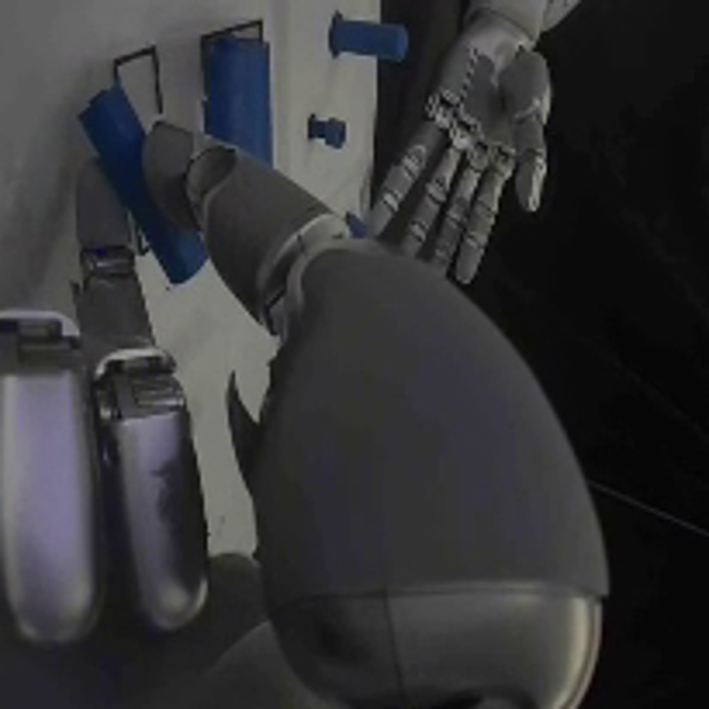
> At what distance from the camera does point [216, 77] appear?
Approx. 14.7 cm
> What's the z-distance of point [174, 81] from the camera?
Approx. 13.9 cm
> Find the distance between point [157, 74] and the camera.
Approx. 13.3 cm
